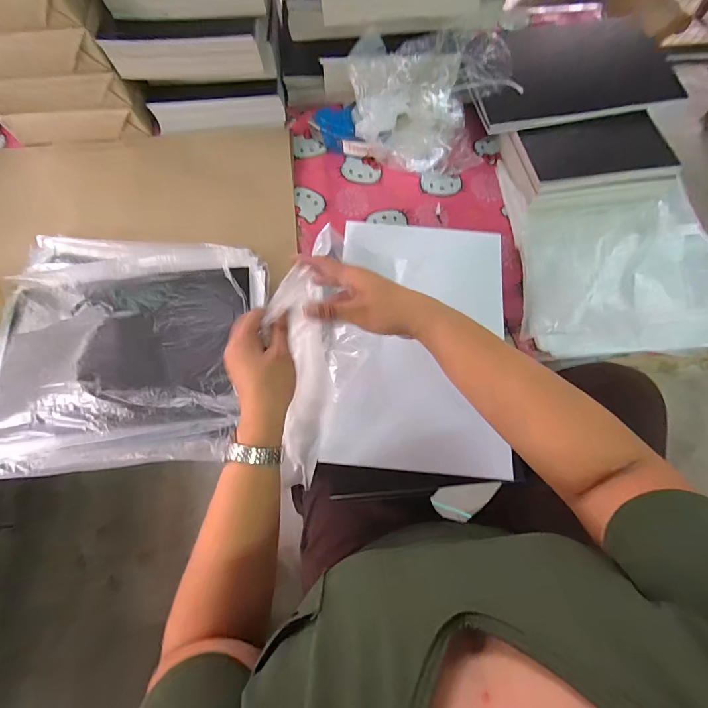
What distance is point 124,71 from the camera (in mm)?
650

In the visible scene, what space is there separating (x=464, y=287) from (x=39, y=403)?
63.0 cm

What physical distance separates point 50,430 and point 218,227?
54.7 cm

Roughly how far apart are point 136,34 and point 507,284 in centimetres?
75.6

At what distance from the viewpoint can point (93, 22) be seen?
1.913ft

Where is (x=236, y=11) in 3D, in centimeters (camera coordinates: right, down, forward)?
(-19.4, -56.4, 61.1)

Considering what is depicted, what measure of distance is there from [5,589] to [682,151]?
9.633ft

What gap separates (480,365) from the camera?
364mm

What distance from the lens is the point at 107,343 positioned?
0.544 m

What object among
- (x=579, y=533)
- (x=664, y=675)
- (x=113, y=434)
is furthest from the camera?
(x=113, y=434)

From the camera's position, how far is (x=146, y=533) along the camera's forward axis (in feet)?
3.638

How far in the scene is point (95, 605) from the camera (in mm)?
1049

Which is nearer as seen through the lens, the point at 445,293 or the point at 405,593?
the point at 405,593

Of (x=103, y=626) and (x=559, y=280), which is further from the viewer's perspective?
(x=103, y=626)

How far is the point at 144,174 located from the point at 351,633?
0.919m

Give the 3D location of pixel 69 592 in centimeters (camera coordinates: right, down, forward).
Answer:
(-85.5, 72.0, 111.7)

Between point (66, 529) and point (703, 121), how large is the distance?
9.188 feet

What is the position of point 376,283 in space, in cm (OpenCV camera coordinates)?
(2.3, -7.2, 37.9)

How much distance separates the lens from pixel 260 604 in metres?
0.357

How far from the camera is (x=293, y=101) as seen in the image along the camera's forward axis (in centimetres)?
78.4

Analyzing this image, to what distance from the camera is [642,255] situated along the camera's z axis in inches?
24.07

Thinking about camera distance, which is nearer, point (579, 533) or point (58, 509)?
point (579, 533)

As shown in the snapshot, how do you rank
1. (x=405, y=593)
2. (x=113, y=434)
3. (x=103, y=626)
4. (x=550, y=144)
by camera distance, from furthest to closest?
1. (x=103, y=626)
2. (x=550, y=144)
3. (x=113, y=434)
4. (x=405, y=593)
